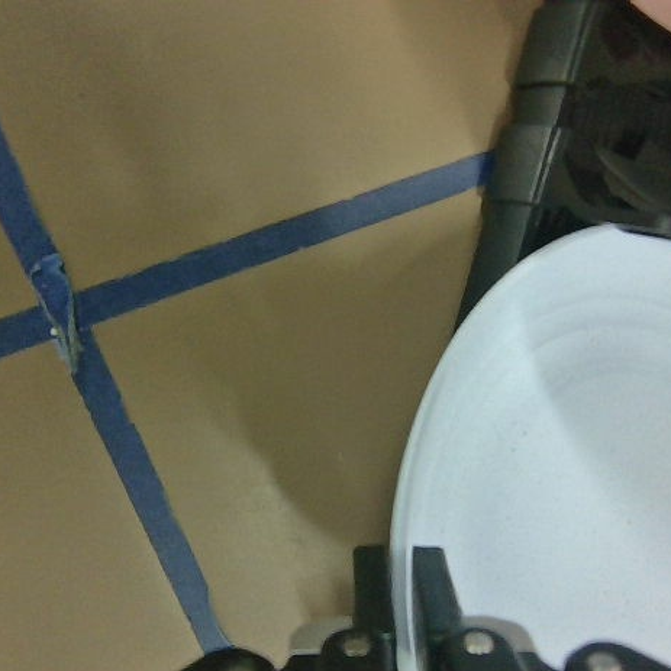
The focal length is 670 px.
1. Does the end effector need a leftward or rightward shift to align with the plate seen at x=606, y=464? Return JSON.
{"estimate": "right"}
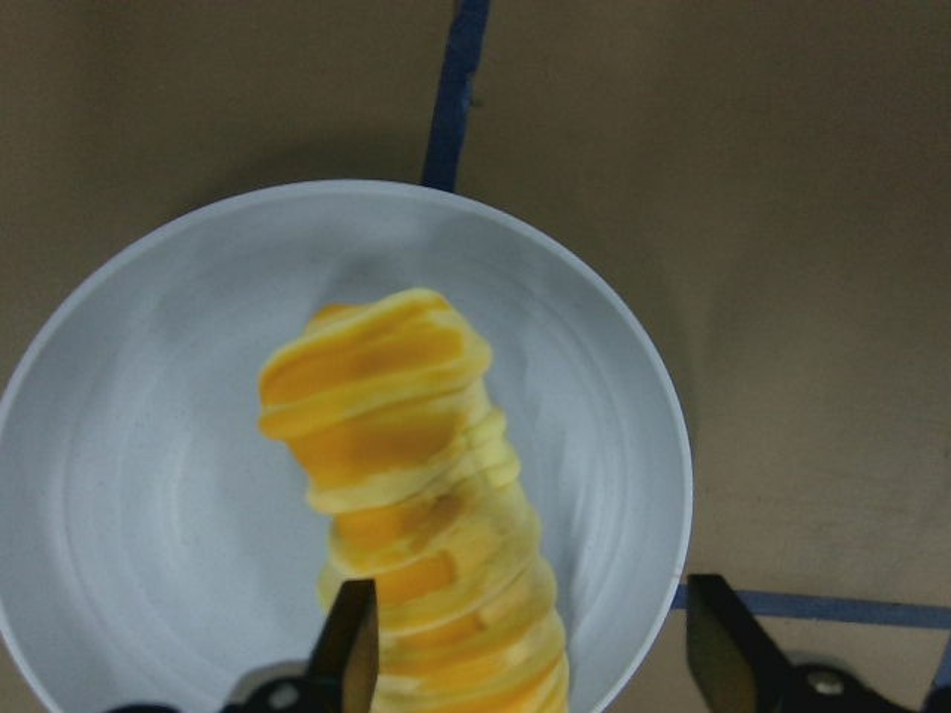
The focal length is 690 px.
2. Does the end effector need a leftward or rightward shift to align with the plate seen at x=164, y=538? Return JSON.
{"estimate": "left"}
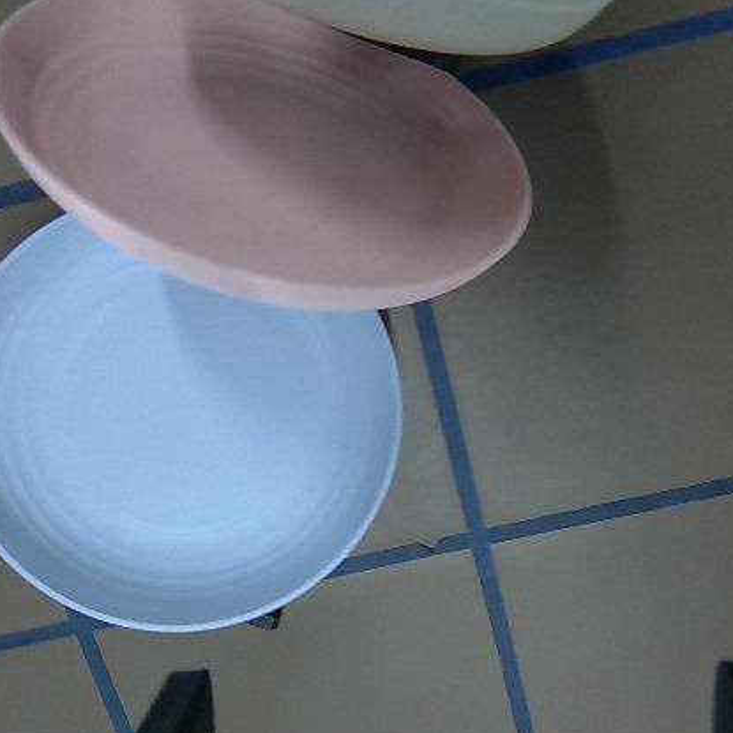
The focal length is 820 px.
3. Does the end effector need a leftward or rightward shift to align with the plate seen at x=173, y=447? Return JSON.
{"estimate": "left"}
